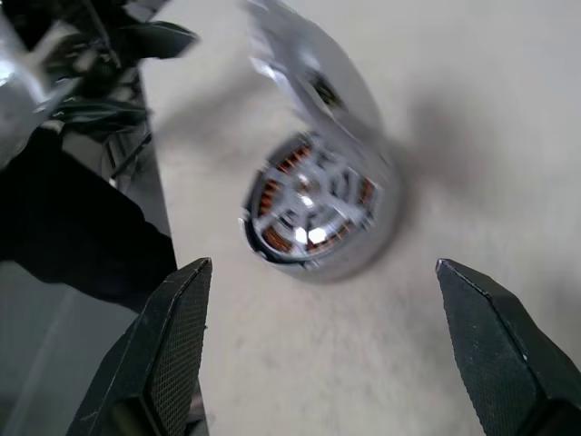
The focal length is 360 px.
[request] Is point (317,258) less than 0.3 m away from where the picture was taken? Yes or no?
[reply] Yes.
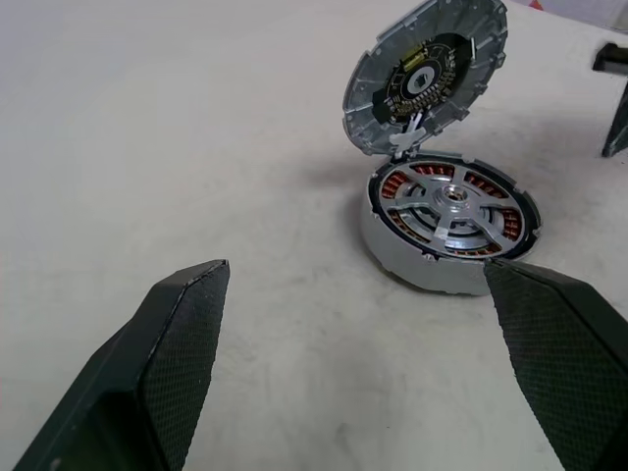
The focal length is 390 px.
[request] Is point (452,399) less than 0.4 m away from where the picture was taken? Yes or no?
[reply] Yes.
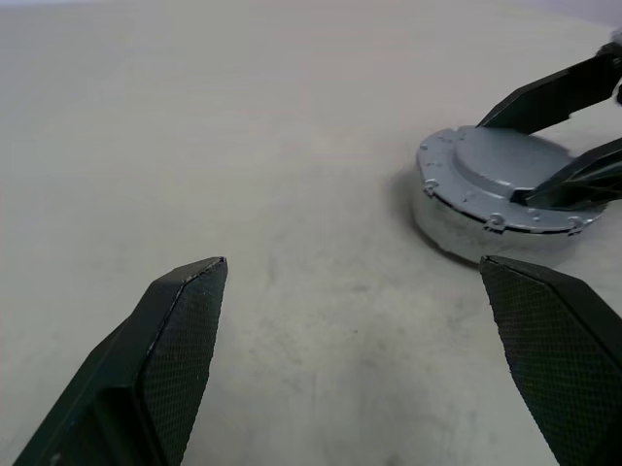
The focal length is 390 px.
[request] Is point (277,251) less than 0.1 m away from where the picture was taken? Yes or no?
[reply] No.
